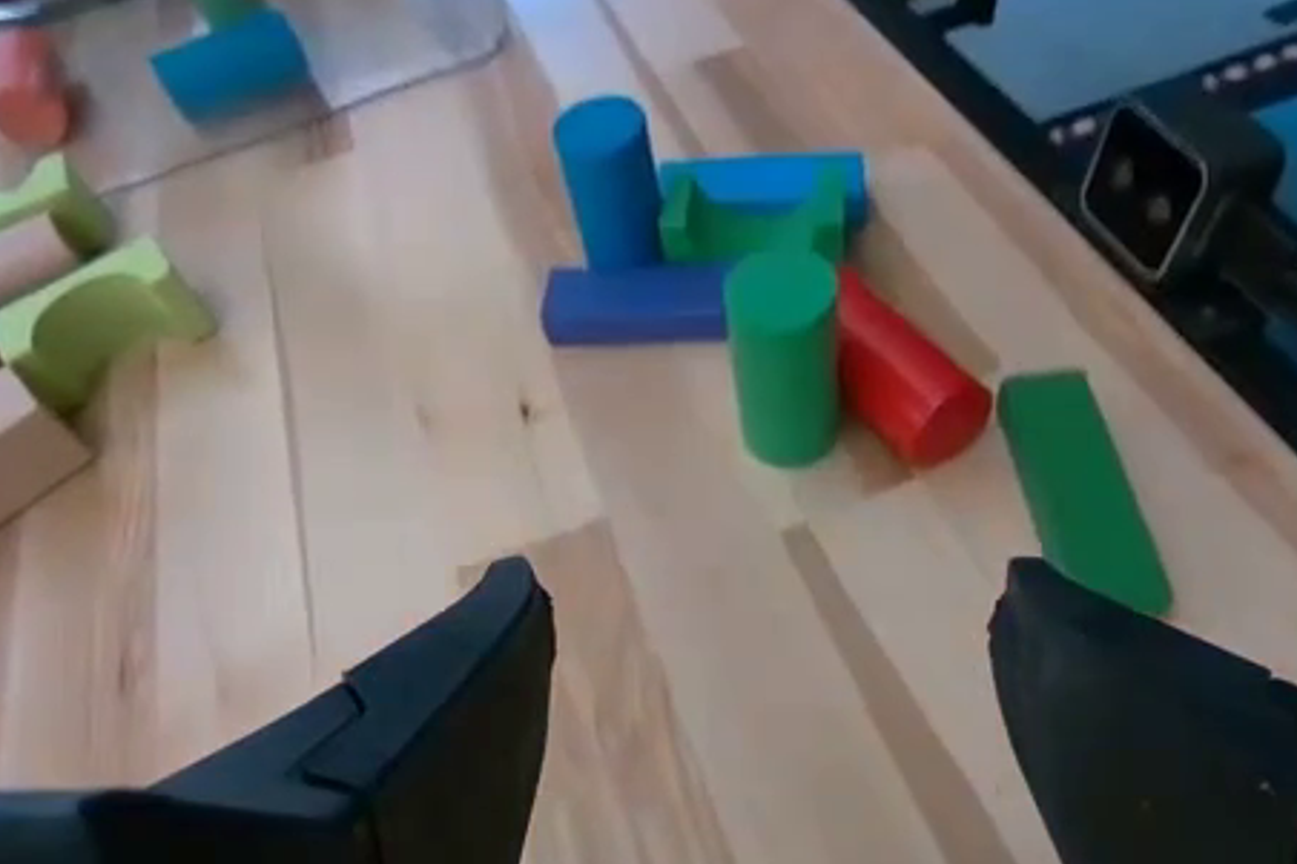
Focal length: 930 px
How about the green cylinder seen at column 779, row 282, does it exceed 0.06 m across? no
